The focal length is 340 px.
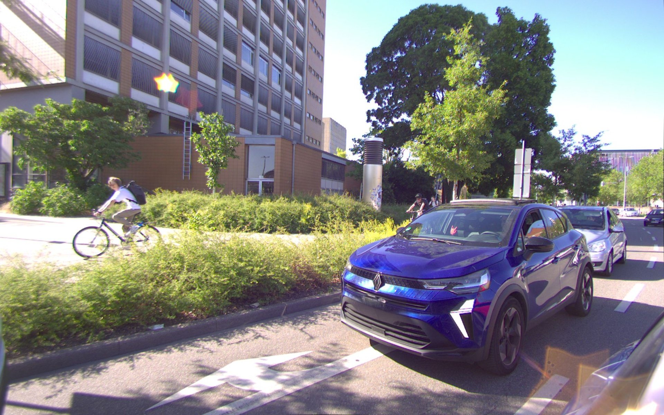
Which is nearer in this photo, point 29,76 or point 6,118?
point 29,76

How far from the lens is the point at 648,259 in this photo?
10.2 metres

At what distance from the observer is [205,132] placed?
15.7 m

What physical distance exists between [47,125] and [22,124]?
114 centimetres

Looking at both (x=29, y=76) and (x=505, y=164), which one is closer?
(x=29, y=76)

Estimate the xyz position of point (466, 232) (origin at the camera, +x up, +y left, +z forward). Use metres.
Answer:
(-0.42, -2.11, 5.20)

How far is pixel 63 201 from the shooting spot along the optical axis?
56.3 feet

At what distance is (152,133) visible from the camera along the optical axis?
23.6m

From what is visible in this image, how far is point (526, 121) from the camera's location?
1080 inches

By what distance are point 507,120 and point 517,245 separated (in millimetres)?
26848

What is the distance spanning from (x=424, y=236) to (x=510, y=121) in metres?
26.8

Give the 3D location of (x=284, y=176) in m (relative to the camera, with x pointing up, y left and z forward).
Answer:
(1.64, 2.74, 21.90)

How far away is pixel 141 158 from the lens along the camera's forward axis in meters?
23.8

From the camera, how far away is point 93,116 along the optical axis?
66.9 ft

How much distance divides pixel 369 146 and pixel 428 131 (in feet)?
23.7

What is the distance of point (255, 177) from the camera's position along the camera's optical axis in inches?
924

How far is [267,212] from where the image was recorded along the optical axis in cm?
1341

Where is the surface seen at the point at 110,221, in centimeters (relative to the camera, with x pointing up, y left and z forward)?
(-36, 470, 742)

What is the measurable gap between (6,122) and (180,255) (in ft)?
65.5

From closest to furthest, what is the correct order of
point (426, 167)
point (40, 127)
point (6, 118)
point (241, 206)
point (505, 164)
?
point (426, 167), point (241, 206), point (6, 118), point (40, 127), point (505, 164)

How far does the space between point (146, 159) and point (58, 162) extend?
552cm

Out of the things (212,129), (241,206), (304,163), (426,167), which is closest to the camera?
(426,167)

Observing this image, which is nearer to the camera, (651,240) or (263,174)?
(651,240)
